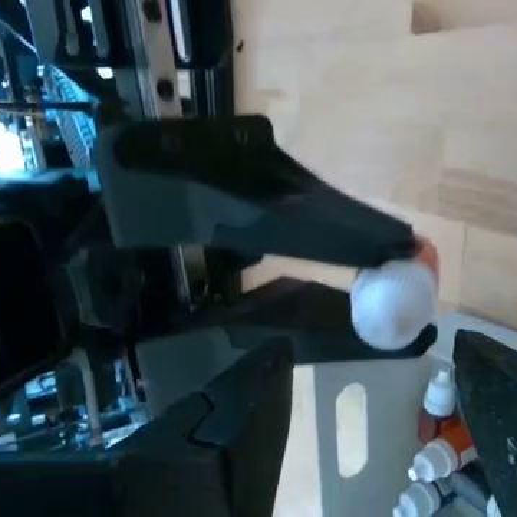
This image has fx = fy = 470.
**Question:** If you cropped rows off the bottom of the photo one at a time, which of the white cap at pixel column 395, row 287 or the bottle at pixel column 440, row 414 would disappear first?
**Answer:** the bottle

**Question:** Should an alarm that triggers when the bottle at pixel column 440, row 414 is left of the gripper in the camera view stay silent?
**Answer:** yes

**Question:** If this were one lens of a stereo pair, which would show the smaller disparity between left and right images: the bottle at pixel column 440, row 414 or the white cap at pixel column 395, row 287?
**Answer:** the bottle

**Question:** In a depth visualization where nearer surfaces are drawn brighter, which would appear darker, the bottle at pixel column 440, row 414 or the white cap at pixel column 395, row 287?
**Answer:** the bottle

